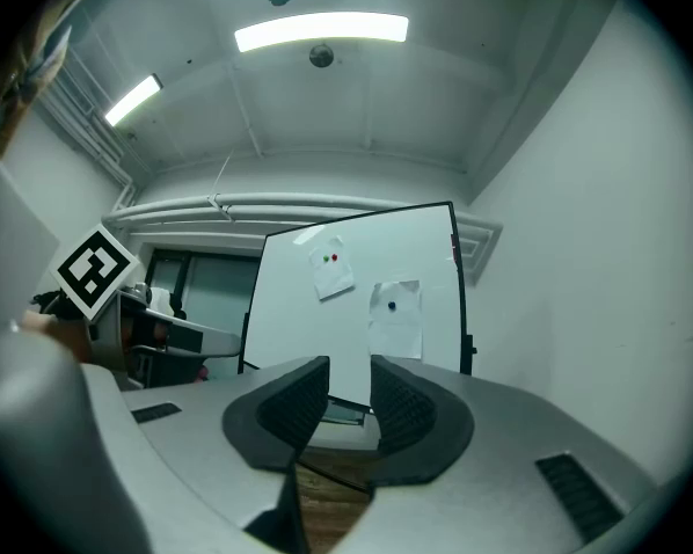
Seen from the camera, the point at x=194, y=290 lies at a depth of 205.1 cm.
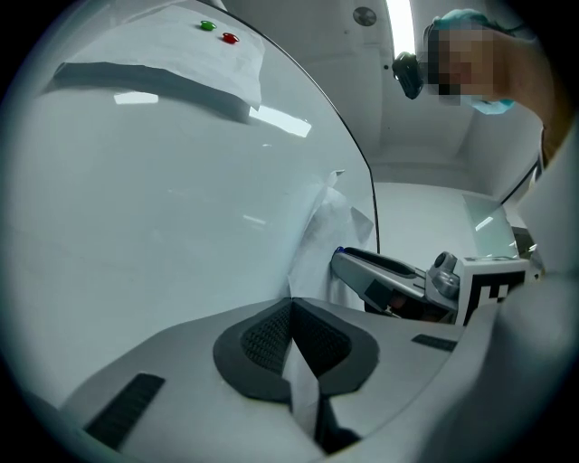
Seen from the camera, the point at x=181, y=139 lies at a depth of 6.4 cm.
